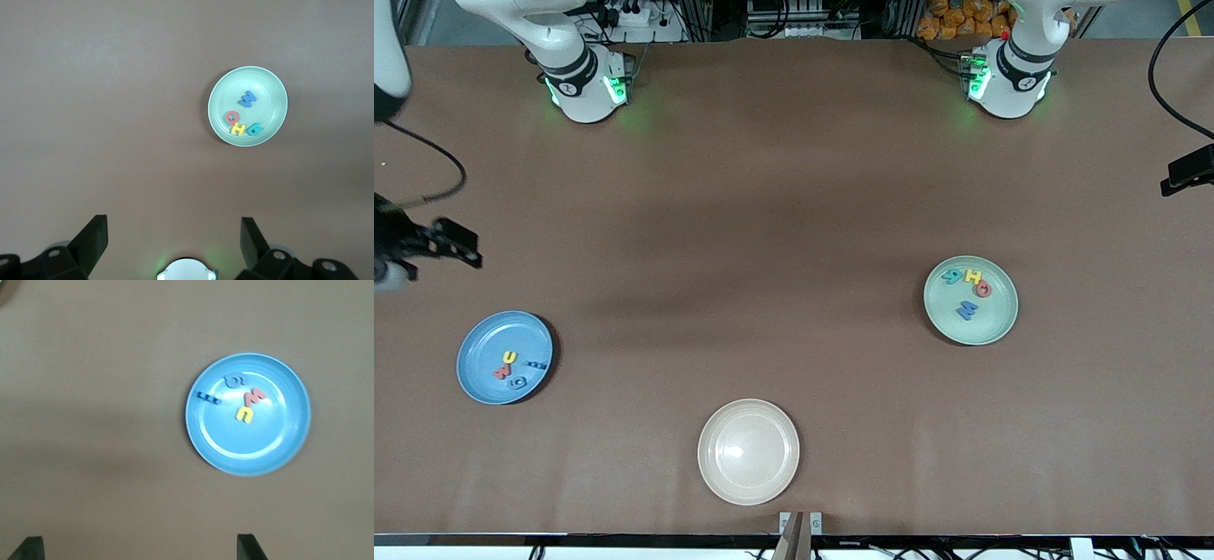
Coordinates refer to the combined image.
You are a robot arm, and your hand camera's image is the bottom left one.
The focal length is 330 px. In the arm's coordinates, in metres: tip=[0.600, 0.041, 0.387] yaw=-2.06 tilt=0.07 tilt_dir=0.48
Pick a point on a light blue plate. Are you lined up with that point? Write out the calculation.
Light blue plate: pixel (262, 449)
Going straight down, the gripper lands at: (168, 438)
Offset right in the image ≈ 0.157 m
Offset up in the image ≈ -0.017 m
Image right, in the arm's axes = (cos(yaw), sin(yaw)) = (cos(-2.06), sin(-2.06)) = (-0.470, -0.883)
Image up, in the arm's axes = (-sin(yaw), cos(yaw)) = (0.883, -0.470)
Move = offset right · image right + offset up · image up = 0.157 · (-0.470, -0.883) + (-0.017) · (0.883, -0.470) = (-0.089, -0.131) m
New position = tip + move = (0.600, 0.041) + (-0.089, -0.131) = (0.511, -0.090) m
Length of the move = √((-0.089)² + (-0.131)²) = 0.158 m
Lined up (within 0.02 m)? 0.158 ≥ 0.02, so no
